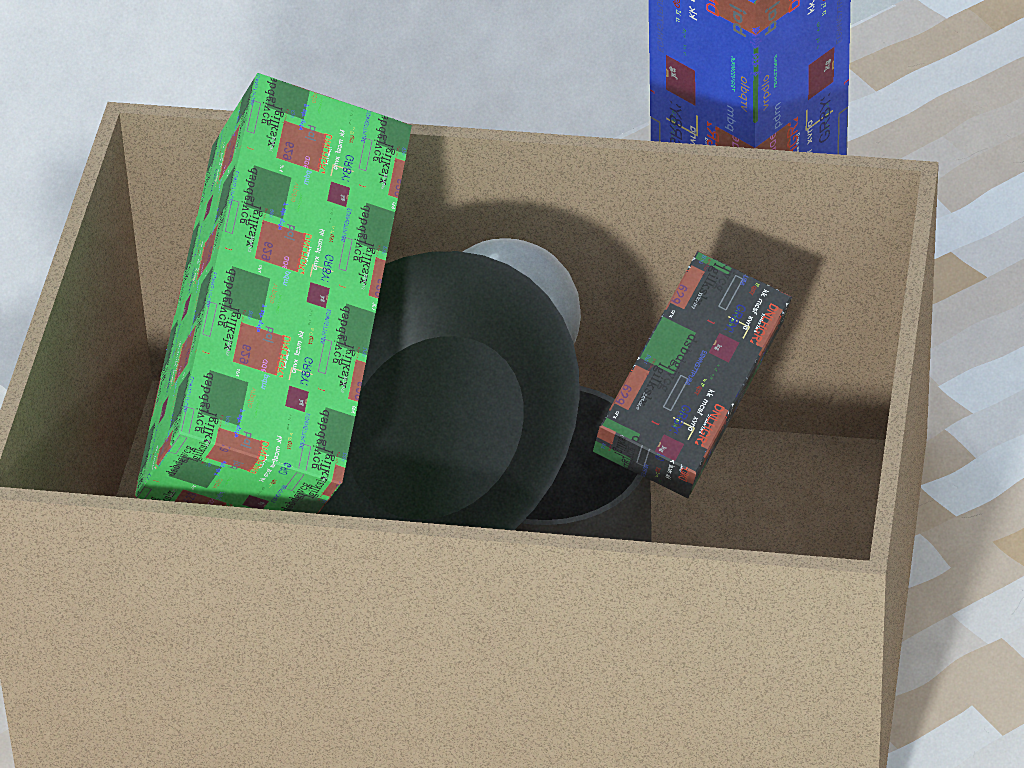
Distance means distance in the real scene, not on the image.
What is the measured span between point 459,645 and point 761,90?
1.127 ft

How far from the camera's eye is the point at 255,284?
1824 millimetres

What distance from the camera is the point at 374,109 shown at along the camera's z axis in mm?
2618

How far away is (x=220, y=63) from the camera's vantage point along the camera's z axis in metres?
2.520

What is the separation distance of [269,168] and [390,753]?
0.842ft

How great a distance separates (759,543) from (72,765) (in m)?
0.334

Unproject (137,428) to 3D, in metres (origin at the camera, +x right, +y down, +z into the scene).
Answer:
(-0.179, 0.021, 2.075)

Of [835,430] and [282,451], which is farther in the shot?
[835,430]

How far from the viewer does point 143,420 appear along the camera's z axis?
2079mm

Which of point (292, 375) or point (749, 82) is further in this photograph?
point (749, 82)

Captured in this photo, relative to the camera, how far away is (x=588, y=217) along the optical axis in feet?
6.514

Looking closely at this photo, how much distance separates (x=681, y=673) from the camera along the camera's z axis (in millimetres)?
1811

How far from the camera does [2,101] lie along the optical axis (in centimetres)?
243.6

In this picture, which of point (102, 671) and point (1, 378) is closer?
point (102, 671)

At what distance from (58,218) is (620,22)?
0.402 meters

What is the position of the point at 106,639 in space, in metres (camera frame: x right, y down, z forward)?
(-0.173, 0.109, 1.852)

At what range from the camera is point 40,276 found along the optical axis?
8.303 feet

